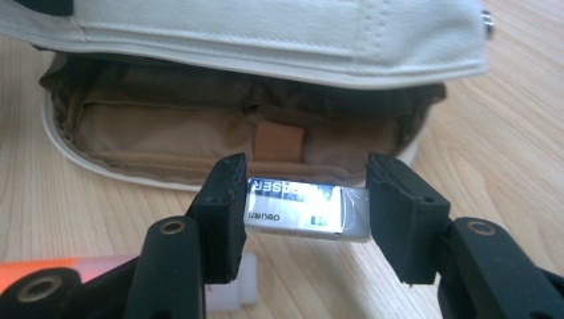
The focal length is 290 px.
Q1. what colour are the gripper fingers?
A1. The gripper fingers are black.

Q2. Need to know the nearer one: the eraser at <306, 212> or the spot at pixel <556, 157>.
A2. The eraser at <306, 212>.

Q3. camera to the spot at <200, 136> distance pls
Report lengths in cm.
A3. 17.2 cm.

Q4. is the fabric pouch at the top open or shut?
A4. The pouch is open.

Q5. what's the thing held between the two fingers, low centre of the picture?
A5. An eraser

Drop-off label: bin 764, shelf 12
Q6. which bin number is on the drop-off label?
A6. Bin 764

